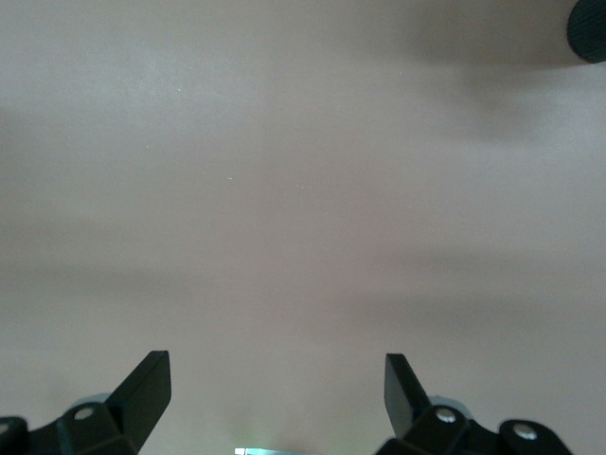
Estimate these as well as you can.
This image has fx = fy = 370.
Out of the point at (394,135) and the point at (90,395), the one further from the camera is the point at (90,395).
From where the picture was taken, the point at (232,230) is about 56 centimeters away.
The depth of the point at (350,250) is 57 centimeters.
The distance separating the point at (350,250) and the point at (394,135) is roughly 18 centimeters.
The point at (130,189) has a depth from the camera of 56 centimeters.
